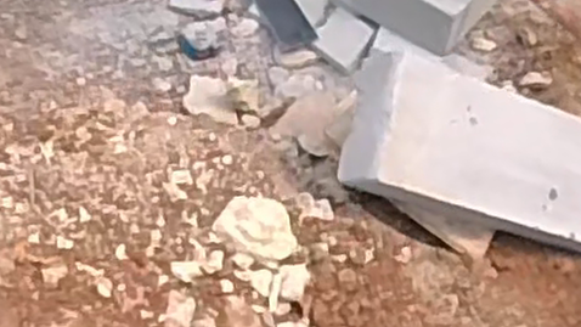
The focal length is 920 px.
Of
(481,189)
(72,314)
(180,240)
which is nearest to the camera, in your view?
(72,314)

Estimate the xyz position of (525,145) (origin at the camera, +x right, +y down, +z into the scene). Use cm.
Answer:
(34.1, -2.6, 132.5)

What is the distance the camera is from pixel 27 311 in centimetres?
98.3

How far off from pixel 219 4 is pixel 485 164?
79.4 cm

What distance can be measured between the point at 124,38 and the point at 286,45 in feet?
1.047

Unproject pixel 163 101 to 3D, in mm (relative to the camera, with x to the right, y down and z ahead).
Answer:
(-233, -114, 1698)

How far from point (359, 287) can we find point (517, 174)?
29.8 centimetres

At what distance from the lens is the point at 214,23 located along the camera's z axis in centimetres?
182.2

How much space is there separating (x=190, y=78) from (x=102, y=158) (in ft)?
1.805

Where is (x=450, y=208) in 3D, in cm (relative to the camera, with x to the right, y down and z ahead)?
(22.1, 6.2, 126.9)

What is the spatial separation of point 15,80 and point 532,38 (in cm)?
99.6

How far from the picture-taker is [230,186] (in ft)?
4.084

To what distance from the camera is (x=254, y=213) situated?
1.163 meters

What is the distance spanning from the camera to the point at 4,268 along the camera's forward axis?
1038 mm

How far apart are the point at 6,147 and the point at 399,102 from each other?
51.1cm

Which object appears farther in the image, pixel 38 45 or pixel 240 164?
pixel 38 45

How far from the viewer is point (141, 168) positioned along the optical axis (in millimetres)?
1218

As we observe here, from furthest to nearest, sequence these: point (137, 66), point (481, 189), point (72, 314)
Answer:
point (137, 66), point (481, 189), point (72, 314)

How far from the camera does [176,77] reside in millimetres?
1756

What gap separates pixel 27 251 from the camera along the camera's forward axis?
3.505ft

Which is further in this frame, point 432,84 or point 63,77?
point 63,77

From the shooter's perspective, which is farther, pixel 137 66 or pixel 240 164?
pixel 137 66

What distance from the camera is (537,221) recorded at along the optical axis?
4.351 feet
